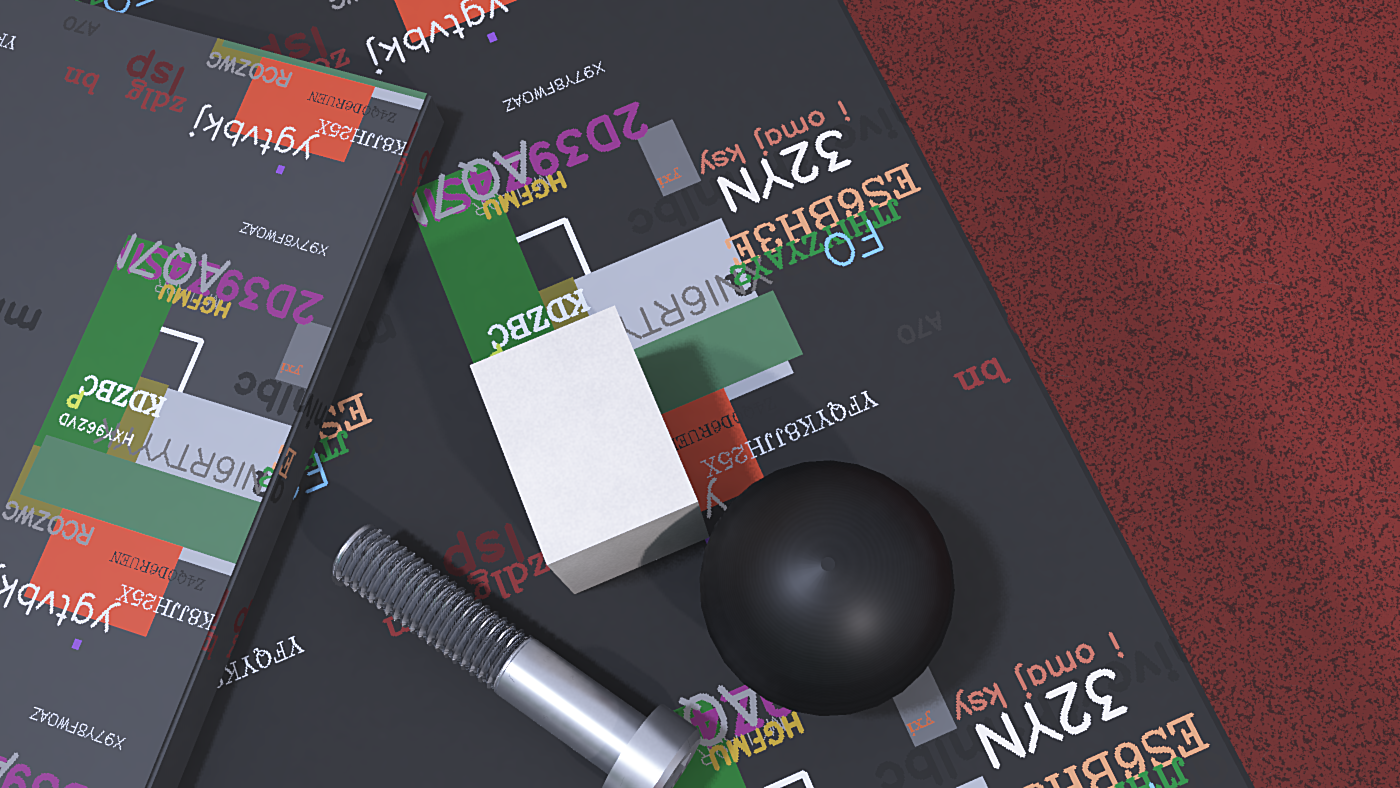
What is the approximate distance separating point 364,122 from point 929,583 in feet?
0.63

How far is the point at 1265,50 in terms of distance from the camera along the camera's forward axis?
45.67 inches

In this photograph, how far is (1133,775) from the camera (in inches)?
13.52

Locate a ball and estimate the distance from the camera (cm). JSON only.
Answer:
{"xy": [827, 588], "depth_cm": 30.4}

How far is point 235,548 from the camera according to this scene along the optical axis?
1.173 ft

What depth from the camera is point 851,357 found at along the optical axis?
37.7 centimetres

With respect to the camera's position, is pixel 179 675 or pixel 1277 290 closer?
pixel 179 675

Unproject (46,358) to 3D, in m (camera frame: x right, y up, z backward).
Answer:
(-0.166, 0.009, -0.375)

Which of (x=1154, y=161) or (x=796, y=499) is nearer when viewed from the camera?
(x=796, y=499)

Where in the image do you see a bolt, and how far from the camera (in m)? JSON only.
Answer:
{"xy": [518, 666], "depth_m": 0.340}

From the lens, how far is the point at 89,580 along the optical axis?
35.8 centimetres

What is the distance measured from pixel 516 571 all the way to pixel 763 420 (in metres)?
0.07

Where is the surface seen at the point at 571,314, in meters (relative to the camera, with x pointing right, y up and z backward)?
(-0.033, 0.021, -0.386)

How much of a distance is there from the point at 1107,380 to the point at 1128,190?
6.07 inches

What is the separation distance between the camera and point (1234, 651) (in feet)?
3.38

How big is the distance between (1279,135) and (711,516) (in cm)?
91.8

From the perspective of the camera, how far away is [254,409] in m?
0.37

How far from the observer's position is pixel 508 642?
1.131 feet

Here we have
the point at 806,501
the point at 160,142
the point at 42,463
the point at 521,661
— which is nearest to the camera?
the point at 806,501
